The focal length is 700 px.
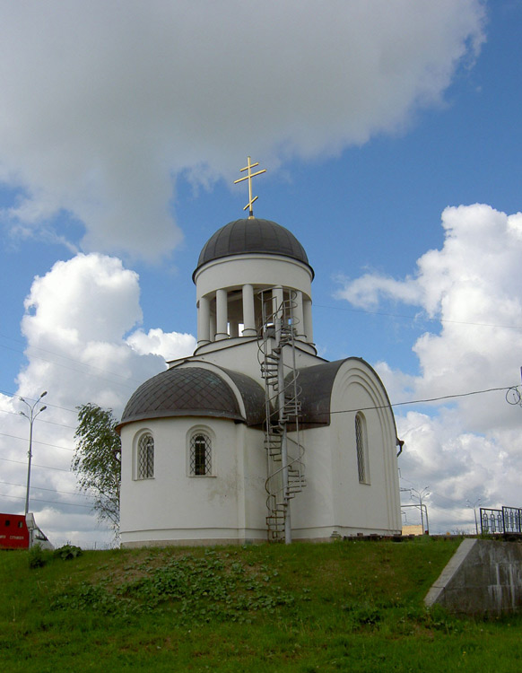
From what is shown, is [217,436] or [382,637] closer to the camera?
[382,637]

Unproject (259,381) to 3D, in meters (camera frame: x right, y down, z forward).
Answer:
(-0.04, 1.28, 19.92)

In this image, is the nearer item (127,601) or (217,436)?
(127,601)

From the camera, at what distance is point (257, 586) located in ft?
42.3

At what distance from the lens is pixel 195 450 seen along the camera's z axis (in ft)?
57.6

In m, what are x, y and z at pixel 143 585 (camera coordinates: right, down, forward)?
(-2.21, 4.66, 13.19)

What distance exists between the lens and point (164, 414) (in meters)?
17.3

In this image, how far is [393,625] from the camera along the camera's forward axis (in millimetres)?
11289

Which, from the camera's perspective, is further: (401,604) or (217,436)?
(217,436)

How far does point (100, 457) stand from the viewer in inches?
1160

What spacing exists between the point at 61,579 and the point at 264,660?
5.69m

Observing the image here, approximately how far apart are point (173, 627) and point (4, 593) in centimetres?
413

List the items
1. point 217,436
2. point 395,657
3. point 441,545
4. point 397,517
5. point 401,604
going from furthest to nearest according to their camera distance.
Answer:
1. point 397,517
2. point 217,436
3. point 441,545
4. point 401,604
5. point 395,657

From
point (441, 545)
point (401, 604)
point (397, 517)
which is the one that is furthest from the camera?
point (397, 517)

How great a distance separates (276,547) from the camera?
15.1m

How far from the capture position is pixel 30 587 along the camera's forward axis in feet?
45.2

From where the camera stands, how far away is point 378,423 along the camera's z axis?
2117 cm

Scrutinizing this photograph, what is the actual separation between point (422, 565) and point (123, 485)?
8.02 meters

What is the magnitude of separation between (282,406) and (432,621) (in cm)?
720

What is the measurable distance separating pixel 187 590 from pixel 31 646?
2.91m

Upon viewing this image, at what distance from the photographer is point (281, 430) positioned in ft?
58.6

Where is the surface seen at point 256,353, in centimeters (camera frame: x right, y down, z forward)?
(-14, 48, 2027)

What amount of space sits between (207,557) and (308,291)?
1046 centimetres
